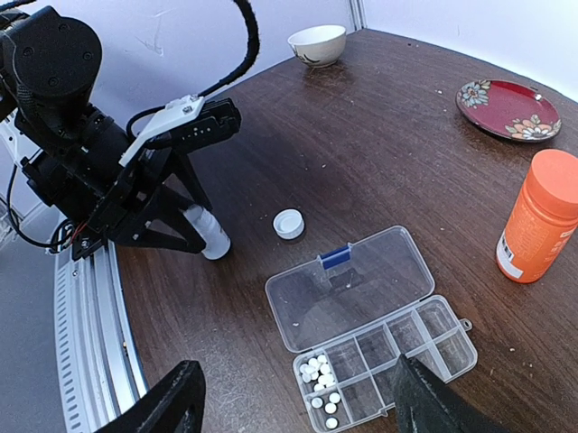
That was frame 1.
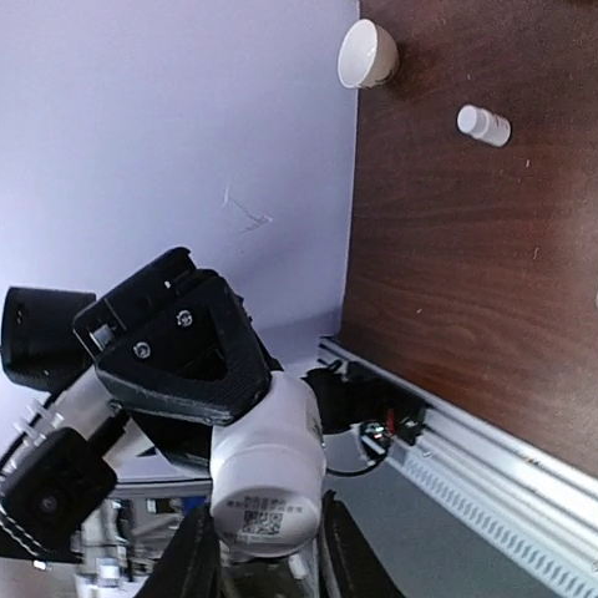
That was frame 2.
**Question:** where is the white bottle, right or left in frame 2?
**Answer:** right

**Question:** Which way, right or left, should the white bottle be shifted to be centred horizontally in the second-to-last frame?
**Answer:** right

